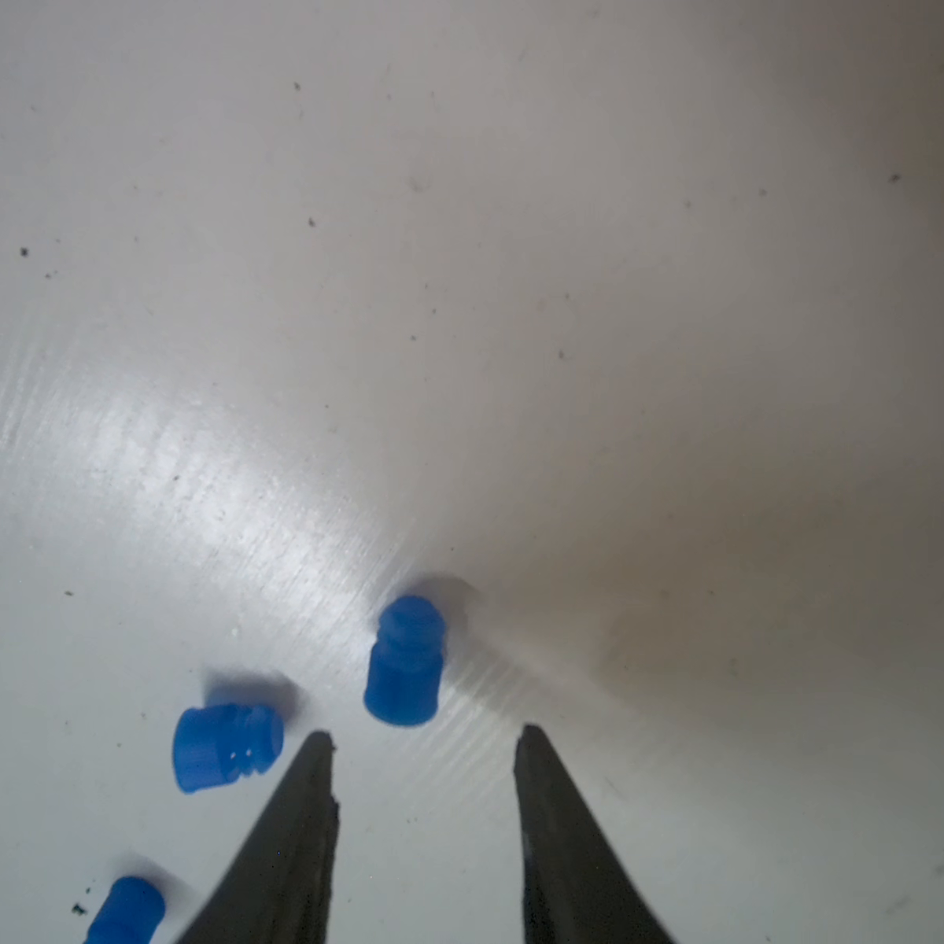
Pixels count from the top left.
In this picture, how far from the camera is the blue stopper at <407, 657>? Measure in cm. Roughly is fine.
11 centimeters from the camera.
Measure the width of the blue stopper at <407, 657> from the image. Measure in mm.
Probably around 15 millimeters.
